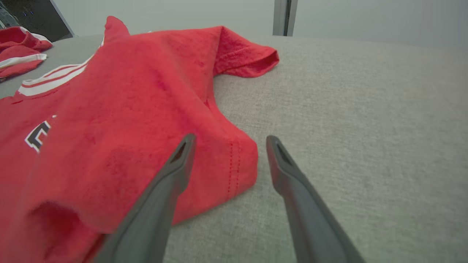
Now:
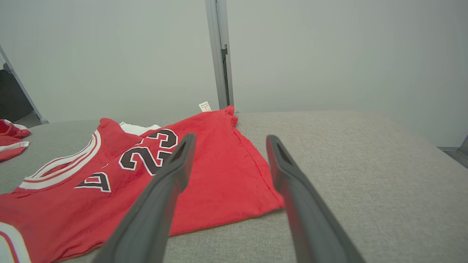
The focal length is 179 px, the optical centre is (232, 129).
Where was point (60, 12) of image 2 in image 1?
out of view
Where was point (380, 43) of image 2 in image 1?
out of view
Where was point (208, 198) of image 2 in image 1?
hidden
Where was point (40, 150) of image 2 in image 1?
[56, 65]
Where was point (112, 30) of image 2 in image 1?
out of view
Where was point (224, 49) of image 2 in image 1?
out of view
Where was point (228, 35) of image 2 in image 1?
out of view
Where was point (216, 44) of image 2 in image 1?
out of view
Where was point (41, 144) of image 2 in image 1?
[59, 58]
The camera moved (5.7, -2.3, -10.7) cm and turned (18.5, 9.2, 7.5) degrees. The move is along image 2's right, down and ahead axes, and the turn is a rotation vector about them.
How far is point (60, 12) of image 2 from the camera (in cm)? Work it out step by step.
Match in image 1: out of view, so can't triangulate
Depth ≈ 63.1 cm
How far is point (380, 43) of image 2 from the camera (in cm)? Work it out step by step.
Match in image 1: out of view, so can't triangulate
Depth ≈ 56.5 cm
